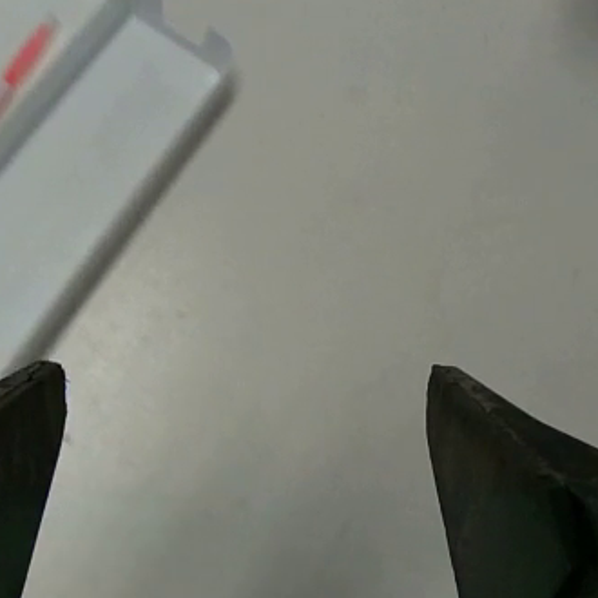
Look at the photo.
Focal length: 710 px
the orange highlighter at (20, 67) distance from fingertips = 33.3 centimeters
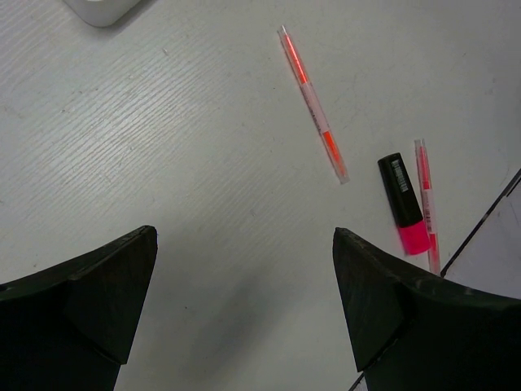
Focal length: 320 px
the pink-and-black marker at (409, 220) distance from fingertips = 23.5 centimeters
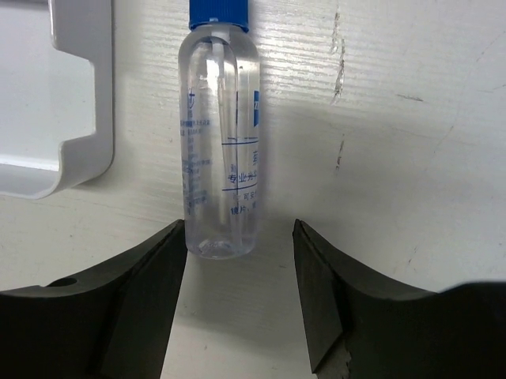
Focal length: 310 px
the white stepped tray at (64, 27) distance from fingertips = 10.5 centimeters
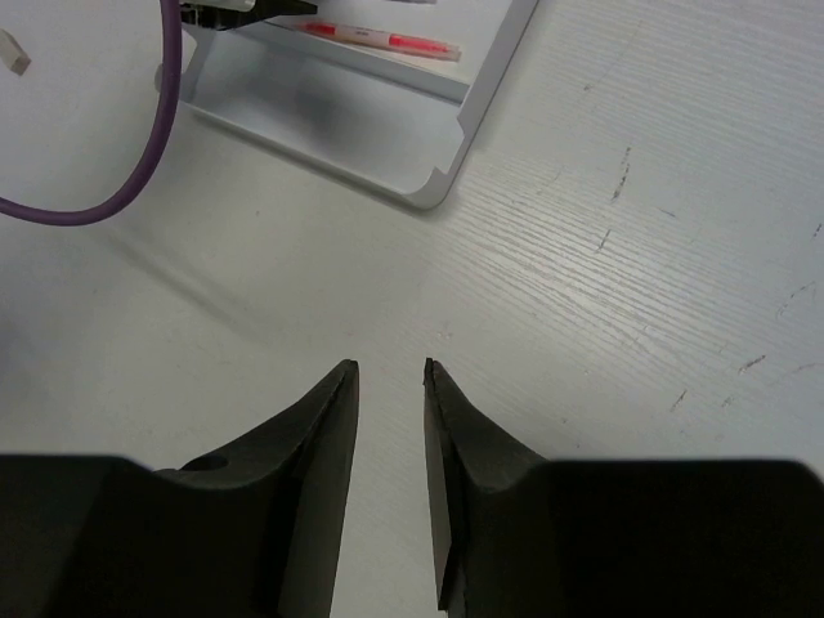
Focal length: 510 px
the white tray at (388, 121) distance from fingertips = 27.0 centimeters
